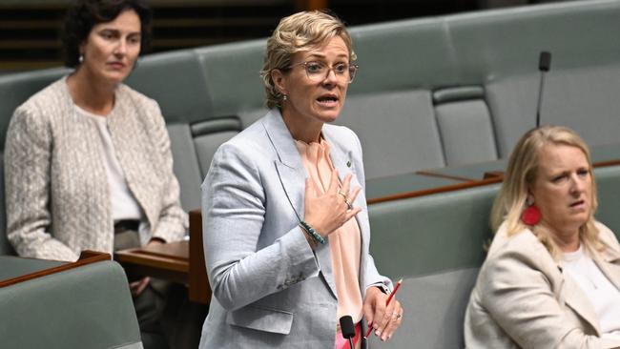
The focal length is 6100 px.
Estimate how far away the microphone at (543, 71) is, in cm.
1490.5
